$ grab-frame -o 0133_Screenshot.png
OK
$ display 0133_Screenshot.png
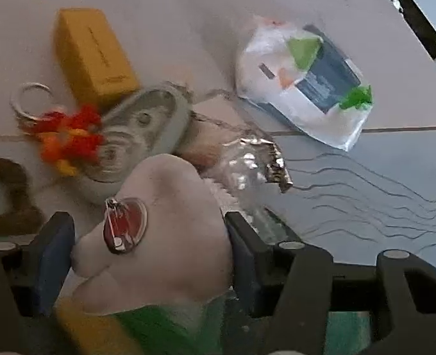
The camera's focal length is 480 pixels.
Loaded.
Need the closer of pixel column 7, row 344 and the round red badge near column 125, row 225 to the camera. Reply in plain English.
Pixel column 7, row 344 is in front.
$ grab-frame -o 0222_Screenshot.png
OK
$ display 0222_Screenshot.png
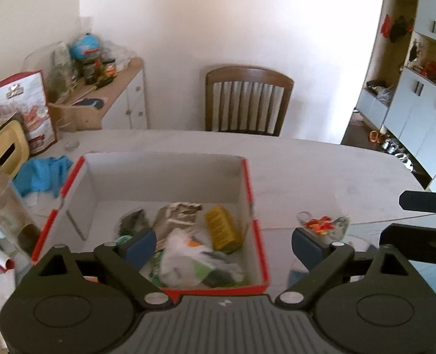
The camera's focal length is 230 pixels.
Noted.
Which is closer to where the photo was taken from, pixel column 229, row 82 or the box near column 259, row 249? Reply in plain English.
The box near column 259, row 249, it seems.
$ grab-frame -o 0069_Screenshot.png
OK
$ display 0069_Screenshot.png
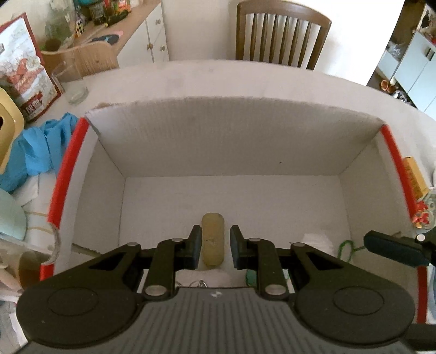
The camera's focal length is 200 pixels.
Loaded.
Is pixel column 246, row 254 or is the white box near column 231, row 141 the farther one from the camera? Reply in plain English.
The farther one is the white box near column 231, row 141.
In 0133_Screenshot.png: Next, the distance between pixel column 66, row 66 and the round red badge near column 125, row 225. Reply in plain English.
192mm or so.
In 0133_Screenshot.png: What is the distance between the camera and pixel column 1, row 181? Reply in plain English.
234mm.
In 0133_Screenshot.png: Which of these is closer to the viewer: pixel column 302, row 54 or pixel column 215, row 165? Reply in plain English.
I'd say pixel column 215, row 165.
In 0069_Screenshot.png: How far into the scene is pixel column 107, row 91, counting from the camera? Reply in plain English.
It's about 310mm away.
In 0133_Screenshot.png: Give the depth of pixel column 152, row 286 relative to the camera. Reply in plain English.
Depth: 129mm.
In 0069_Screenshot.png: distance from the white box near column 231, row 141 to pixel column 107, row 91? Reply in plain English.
Around 281mm, point to point.
